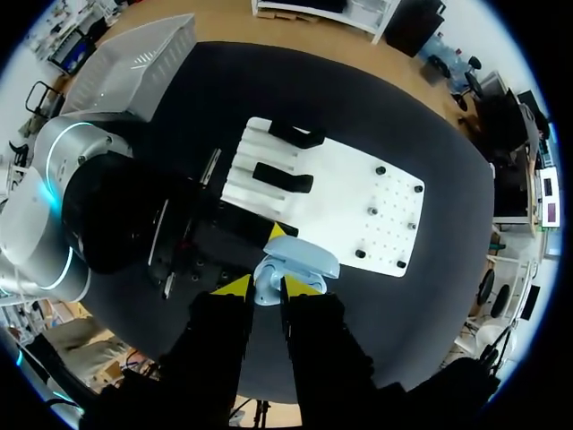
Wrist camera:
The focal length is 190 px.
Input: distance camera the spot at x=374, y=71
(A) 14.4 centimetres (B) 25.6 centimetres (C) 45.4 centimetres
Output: (B)
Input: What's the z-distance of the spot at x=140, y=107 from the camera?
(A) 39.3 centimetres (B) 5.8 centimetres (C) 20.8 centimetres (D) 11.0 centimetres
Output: (C)
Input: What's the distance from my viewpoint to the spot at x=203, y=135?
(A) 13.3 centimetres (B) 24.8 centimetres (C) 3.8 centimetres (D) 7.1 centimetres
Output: (B)
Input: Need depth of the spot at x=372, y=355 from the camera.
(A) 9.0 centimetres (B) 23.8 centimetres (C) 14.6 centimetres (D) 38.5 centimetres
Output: (B)
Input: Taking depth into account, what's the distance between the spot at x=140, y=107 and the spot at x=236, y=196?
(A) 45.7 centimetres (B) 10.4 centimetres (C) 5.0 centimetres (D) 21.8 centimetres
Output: (D)
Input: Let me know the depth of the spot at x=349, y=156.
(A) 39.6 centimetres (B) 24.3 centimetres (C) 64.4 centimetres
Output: (B)
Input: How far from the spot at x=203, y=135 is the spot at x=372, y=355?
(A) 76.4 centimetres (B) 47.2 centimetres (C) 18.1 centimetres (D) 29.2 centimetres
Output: (B)
